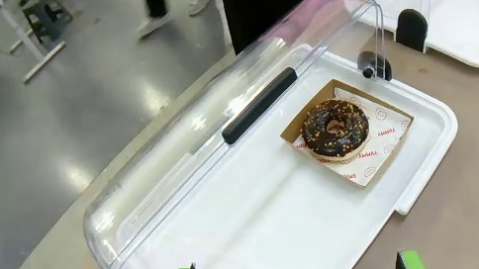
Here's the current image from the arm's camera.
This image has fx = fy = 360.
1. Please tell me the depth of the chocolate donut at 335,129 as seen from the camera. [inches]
19.4
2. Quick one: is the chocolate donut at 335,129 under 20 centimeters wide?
yes
